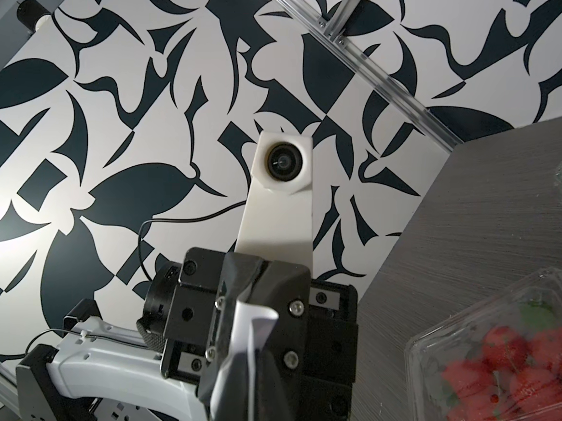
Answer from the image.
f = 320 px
How far ahead along the tool axis is the strawberry box at column 541, row 382 from the TCP?
1) 7cm
2) 11cm
=> 2
Before approaching the strawberry box at column 541, row 382, how far must I move horizontally and vertically to be lined up?
1) right 24cm / down 18cm
2) left 24cm / down 18cm
3) left 24cm / up 18cm
4) right 24cm / up 18cm
=> 1
